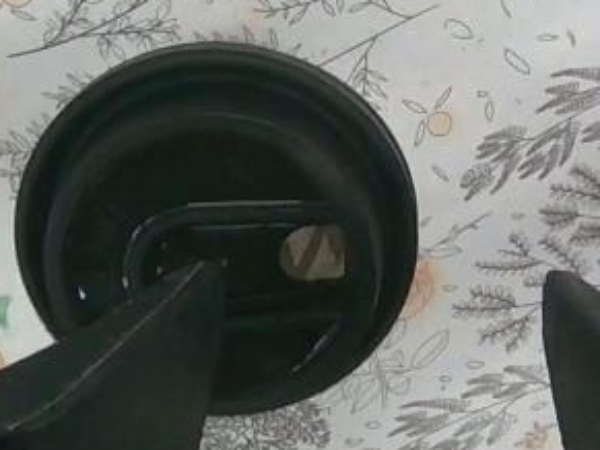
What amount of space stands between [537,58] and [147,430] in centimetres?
21.4

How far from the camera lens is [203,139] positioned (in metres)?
0.166

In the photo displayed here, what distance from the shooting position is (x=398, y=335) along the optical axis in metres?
0.313

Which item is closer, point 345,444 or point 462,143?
point 462,143

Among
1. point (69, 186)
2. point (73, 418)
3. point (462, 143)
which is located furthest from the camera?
point (462, 143)

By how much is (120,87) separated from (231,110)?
0.026 meters

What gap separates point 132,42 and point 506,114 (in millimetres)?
130

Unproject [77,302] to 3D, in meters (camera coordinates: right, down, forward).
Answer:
(-0.047, 0.016, 0.178)

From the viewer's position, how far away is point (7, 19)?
0.259m

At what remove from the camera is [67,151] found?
0.175 metres

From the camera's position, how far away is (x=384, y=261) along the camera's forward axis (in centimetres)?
17.8

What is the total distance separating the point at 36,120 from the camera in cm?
27.2

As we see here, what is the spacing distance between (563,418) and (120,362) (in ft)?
0.239

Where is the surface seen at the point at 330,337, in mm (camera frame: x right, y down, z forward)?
(7, 25, 182)

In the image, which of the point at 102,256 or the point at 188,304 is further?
the point at 102,256

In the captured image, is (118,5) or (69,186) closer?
(69,186)

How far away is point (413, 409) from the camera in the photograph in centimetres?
32.7

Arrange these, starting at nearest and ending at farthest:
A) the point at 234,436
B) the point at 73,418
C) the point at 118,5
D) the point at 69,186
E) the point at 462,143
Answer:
1. the point at 73,418
2. the point at 69,186
3. the point at 118,5
4. the point at 462,143
5. the point at 234,436

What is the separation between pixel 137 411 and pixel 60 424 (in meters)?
0.023

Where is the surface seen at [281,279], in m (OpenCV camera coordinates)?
(-0.004, 0.012, 0.179)

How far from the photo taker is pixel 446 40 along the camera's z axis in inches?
10.74

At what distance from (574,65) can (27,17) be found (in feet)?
0.604

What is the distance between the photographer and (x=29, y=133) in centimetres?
27.3
